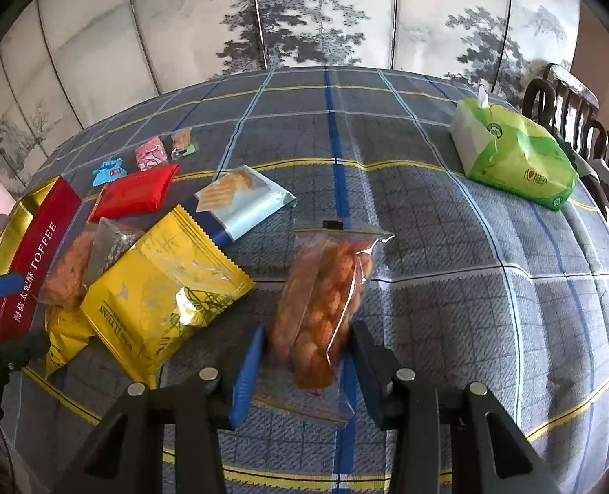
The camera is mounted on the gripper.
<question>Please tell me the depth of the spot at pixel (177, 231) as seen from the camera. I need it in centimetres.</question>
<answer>13.9</answer>
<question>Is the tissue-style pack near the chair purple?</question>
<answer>No, the pack near the chair is green.</answer>
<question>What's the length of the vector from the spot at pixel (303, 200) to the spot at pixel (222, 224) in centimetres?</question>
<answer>6.1</answer>
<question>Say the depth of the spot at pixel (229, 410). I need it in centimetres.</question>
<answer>5.9</answer>
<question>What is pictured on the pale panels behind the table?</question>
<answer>Trees</answer>
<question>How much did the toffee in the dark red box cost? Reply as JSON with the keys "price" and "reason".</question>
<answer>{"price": null, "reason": "I can't tell what it cost, as no price can be seen in the photo."}</answer>
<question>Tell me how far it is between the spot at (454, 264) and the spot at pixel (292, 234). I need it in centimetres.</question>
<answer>10.4</answer>
